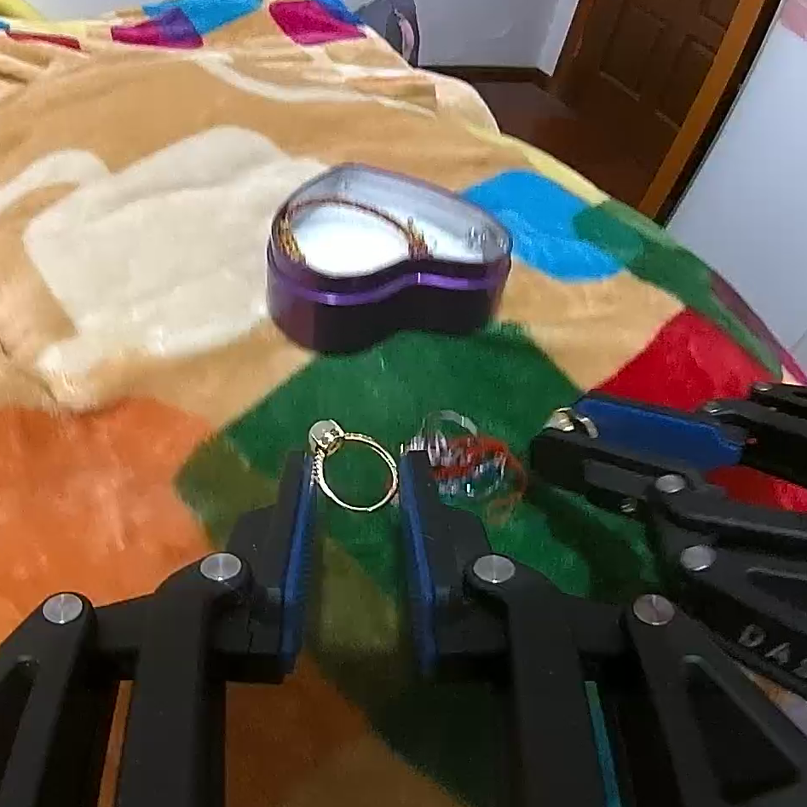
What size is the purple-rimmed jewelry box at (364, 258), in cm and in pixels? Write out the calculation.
Actual span ≈ 9.5 cm
Endpoints: (268, 258), (510, 258)
Span in the image = 510 - 268 = 242 px
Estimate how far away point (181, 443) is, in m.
0.165
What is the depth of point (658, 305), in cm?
24.4
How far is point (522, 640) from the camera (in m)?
0.062
